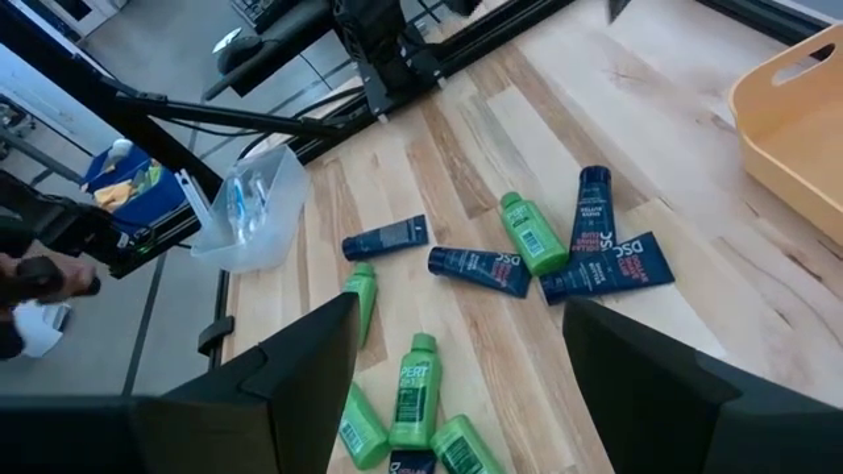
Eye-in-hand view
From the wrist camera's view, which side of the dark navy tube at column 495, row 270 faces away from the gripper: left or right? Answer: right
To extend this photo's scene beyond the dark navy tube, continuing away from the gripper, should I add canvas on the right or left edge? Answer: right
